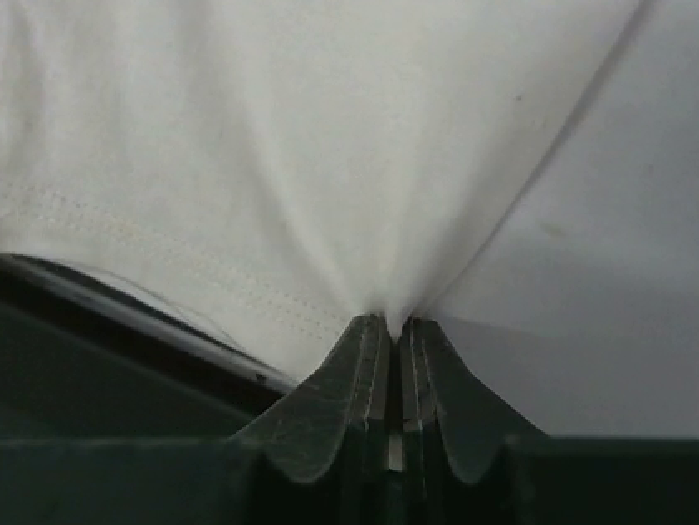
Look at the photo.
Question: Of the point at 321,263 and the point at 581,127, which lies nearer to the camera?
Answer: point at 581,127

Question: Camera distance of the point at 678,394? [centimeters] Number only.
Answer: 13.3

Question: What's farther from the viewpoint: the point at 97,196 or the point at 334,371?
Answer: point at 97,196

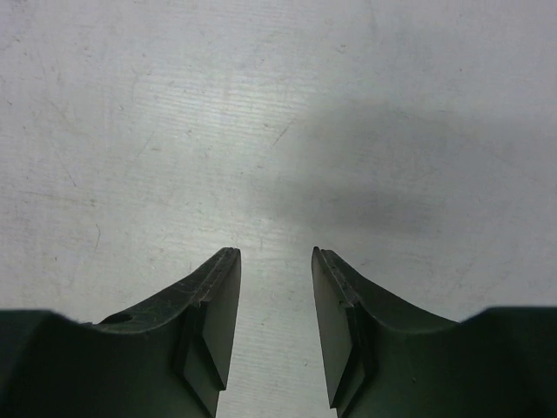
Question: Camera distance of the point at 207,335? [centimeters] Number only.
Answer: 8.2

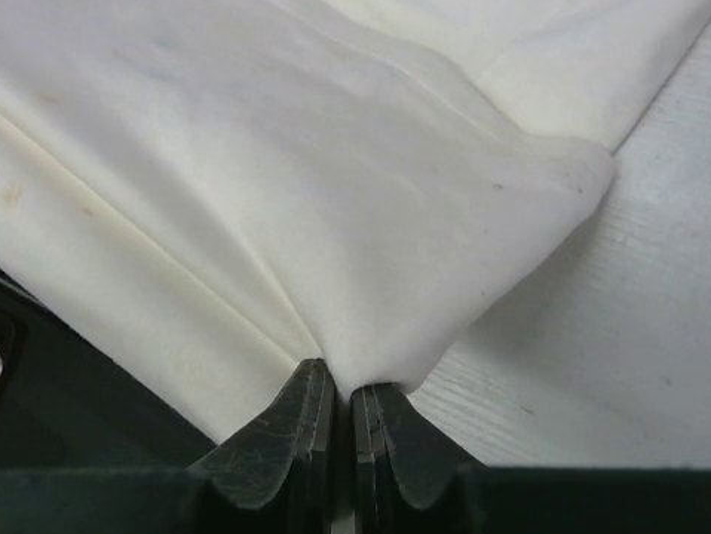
Question: Camera distance of the point at 551,37? [centimeters] Number only.
Answer: 26.1

